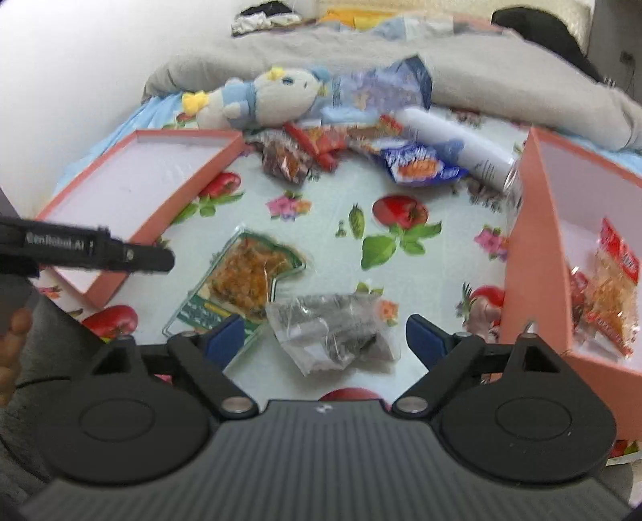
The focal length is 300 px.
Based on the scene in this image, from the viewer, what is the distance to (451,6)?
123.1 centimetres

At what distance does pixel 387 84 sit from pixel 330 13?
59.38 inches

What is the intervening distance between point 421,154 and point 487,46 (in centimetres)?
59.4

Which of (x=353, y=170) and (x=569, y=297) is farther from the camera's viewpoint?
(x=353, y=170)

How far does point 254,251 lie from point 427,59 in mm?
474

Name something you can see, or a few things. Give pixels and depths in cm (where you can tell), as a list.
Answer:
- green-edged packet (249, 276): 27.9 cm
- red-and-orange packet (614, 289)
- orange box (526, 224): 24.6 cm
- grey blanket (481, 72): 52.6 cm

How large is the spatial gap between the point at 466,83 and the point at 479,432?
670 mm

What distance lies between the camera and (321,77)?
504 millimetres

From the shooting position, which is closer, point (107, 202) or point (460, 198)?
point (460, 198)

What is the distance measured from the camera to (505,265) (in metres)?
0.289

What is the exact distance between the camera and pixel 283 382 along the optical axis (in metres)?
0.224

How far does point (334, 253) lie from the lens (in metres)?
0.313

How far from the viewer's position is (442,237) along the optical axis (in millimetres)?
323

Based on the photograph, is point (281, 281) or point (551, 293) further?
point (281, 281)

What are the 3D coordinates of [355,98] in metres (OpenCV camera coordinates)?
(0.053, -0.269, 0.488)

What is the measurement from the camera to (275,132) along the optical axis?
48.9 centimetres

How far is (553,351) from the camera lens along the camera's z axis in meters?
0.068

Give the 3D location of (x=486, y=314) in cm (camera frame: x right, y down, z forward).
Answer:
(15.3, 6.4, 25.0)
